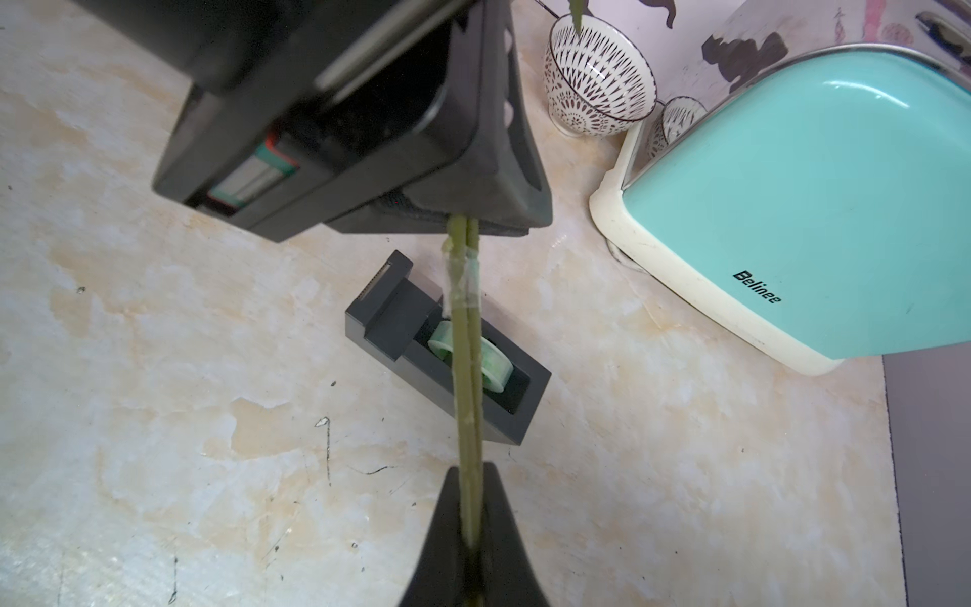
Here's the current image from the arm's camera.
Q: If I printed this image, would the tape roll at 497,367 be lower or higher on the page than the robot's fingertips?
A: higher
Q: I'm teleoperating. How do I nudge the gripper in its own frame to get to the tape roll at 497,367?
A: 11 mm to the right, 25 mm down, 81 mm forward
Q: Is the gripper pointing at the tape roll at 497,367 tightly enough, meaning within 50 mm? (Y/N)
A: Y
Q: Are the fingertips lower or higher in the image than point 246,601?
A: higher
